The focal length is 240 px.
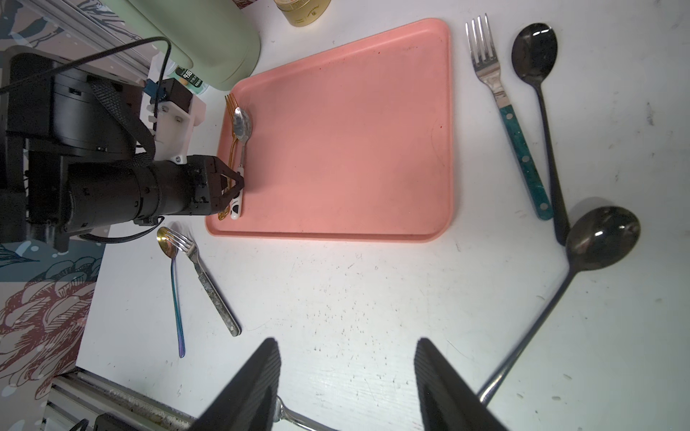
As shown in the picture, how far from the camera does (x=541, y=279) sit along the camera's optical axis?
8.66 inches

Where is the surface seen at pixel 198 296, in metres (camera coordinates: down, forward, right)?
(0.126, 0.390, -0.237)

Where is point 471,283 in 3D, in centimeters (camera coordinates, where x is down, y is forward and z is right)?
(6.6, 24.1, 12.6)

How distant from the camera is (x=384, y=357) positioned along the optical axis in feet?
0.850

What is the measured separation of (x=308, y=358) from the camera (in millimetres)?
293

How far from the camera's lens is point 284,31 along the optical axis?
0.442 m

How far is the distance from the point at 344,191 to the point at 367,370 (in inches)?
7.72

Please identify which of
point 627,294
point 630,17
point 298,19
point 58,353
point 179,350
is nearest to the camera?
point 627,294

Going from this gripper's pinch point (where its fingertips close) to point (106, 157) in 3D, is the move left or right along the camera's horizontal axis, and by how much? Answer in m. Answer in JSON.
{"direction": "left", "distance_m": 0.189}

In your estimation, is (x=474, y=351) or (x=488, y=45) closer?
(x=474, y=351)

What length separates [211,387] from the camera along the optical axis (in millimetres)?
343

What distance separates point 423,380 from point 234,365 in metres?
0.338

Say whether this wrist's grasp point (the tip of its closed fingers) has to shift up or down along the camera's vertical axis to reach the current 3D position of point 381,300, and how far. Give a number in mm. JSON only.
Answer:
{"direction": "down", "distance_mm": 41}

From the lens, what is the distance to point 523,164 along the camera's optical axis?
0.237 meters

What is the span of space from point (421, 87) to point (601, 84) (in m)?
0.170

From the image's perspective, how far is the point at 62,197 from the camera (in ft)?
0.585

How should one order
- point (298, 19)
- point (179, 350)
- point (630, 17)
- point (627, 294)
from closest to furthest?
point (627, 294) → point (630, 17) → point (179, 350) → point (298, 19)

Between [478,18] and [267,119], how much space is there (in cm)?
31.9

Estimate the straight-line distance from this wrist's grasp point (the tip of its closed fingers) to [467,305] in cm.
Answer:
19.0

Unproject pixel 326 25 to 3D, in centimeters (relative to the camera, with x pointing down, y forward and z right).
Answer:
(-29.0, 40.1, -3.1)

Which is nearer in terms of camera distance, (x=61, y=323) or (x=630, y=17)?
(x=630, y=17)

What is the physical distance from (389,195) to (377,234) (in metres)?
0.047

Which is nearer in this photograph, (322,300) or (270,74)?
(322,300)

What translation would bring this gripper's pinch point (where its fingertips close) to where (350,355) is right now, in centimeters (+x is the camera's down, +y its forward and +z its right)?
(9.9, 17.9, 0.5)

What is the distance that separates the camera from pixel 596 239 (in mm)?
196

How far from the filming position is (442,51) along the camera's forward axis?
305 millimetres

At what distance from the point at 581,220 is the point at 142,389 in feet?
2.059
